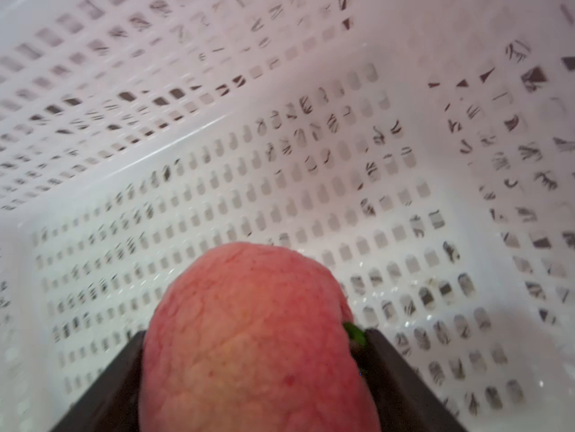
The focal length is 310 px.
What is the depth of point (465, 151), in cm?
14.3
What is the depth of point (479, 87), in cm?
12.3
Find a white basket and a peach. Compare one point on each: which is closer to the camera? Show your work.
White basket: at (368, 88), depth ≈ 17.1 cm
Peach: at (253, 383), depth ≈ 6.0 cm
Compare the depths: 6.0 < 17.1
Closer to the camera: peach
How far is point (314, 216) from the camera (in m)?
0.173
